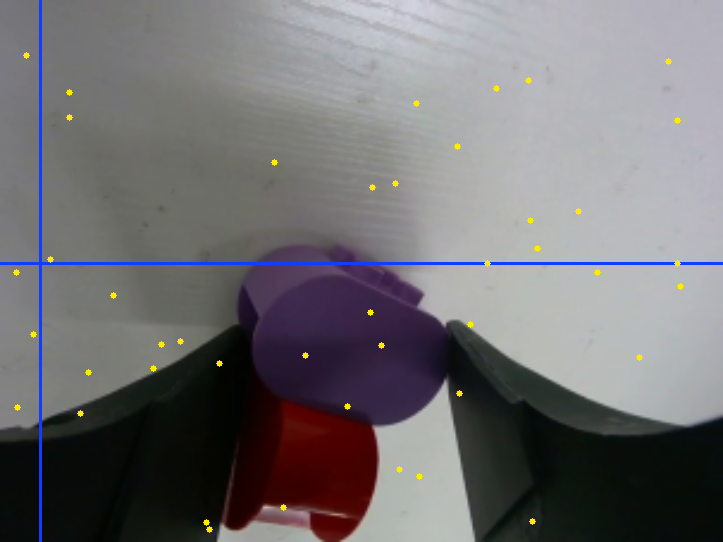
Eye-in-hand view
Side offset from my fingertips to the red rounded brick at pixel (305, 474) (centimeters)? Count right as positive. -0.9
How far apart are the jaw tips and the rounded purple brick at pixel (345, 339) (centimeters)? 3.5
